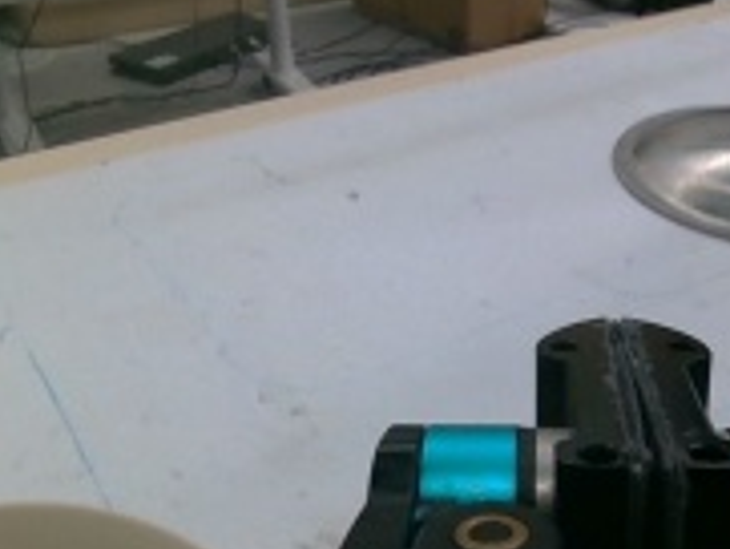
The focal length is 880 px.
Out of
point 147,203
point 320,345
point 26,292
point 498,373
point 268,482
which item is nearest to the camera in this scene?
point 268,482

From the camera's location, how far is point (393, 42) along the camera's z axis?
2482 mm

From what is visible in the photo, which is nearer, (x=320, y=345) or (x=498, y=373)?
(x=498, y=373)

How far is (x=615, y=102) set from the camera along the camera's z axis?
482 mm

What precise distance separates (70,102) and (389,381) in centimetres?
206.9

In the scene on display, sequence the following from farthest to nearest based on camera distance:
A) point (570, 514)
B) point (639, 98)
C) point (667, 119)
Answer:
point (639, 98)
point (667, 119)
point (570, 514)

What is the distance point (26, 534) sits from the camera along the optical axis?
0.640 feet

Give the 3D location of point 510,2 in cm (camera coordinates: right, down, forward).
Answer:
(39.3, -72.1, 236.2)

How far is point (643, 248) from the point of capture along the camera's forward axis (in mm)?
352

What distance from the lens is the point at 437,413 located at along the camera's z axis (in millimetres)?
278

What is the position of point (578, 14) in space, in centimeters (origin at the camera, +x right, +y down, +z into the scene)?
(61.6, -74.4, 250.7)

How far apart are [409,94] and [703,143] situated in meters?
0.167

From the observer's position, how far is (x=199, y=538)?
24.4 cm

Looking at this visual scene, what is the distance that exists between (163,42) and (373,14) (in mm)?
594

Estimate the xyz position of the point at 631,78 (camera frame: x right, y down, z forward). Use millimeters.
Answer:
(158, -116, 511)

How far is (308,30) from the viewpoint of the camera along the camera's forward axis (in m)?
2.578

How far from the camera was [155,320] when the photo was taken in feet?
1.097

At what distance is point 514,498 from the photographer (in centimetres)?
7.6

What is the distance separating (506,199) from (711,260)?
9.7cm

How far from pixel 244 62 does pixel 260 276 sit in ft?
6.845

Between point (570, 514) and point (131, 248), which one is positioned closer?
point (570, 514)

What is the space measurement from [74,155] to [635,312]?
0.284m

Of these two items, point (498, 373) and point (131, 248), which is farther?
point (131, 248)
